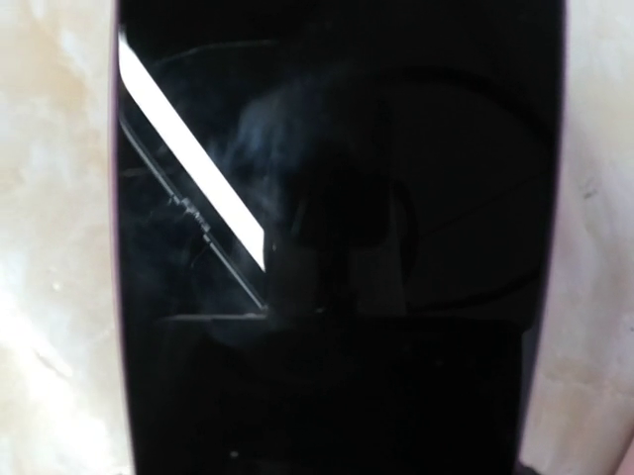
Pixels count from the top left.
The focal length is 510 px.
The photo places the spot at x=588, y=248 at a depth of 5.6 inches.
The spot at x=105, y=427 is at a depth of 4.8 inches.
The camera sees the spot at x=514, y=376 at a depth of 5.4 inches.
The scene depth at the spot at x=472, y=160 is 5.5 inches.
